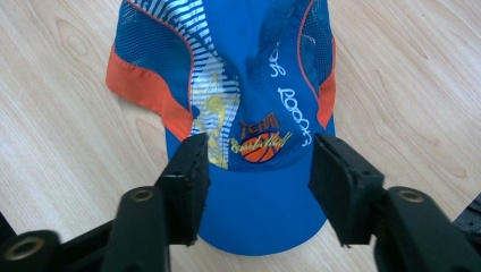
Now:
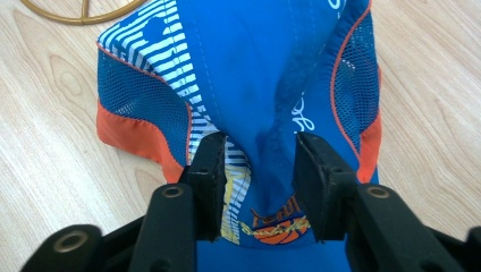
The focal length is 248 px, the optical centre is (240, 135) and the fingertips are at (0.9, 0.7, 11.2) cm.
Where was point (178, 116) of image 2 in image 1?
[182, 63]
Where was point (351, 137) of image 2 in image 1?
[312, 84]
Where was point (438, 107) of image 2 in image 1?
[378, 76]
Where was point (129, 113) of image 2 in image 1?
[139, 63]
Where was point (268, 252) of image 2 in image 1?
[250, 174]
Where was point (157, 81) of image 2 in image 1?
[168, 30]
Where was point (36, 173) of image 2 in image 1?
[45, 121]
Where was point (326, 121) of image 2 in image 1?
[294, 71]
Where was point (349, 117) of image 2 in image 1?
[311, 69]
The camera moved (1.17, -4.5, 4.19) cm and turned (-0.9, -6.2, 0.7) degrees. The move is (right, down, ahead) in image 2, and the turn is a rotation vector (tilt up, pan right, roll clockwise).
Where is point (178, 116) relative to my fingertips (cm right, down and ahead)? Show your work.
In image 1: (182, 63)
Lens distortion: small
Corrected for the turn = (182, 63) rotated by (0.9, 6.2, -0.7) degrees = (209, 61)
Parallax in y = 61 − 116 = -55 px
Pixels from centre = 61 − 135 = -74 px
Depth = (focal length × move down − pixels from centre × move ahead) / parallax = (248 × (-4.5) − (-74) × 4.19) / (-55) = (-1116 − (-310.06)) / (-55) = -805.94 / (-55) = 14.7 cm
Right of the camera = (x − centre x) × depth / focal length = (178 − 240) × 14.7 / 248 = -3.7 cm
Down from the camera = (y − centre y) × depth / focal length = (116 − 135) × 14.7 / 248 = -1.1 cm
From the fingertips = (right, down, depth) − fingertips = (-3.7, -1.1, 14.7) − (0.9, 0.7, 11.2) = (-4.6, -1.8, 3.5) cm
If I closed now, would that point be between the fingertips? no
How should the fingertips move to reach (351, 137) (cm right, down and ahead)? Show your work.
In image 1: (312, 84)
Lens distortion: small
Corrected for the turn = (312, 84) rotated by (0.9, 6.2, -0.7) degrees = (342, 77)
Parallax in y = 77 − 137 = -60 px
Pixels from centre = 77 − 135 = -58 px
Depth = (focal length × move down − pixels from centre × move ahead) / parallax = (248 × (-4.5) − (-58) × 4.19) / (-60) = (-1116 − (-243.02)) / (-60) = -872.98 / (-60) = 14.5 cm
Right of the camera = (x − centre x) × depth / focal length = (351 − 240) × 14.5 / 248 = 6.5 cm
Down from the camera = (y − centre y) × depth / focal length = (137 − 135) × 14.5 / 248 = 0.1 cm
From the fingertips = (right, down, depth) − fingertips = (6.5, 0.1, 14.5) − (0.9, 0.7, 11.2) = (5.6, -0.6, 3.3) cm
If I closed now, would that point be between the fingertips? no
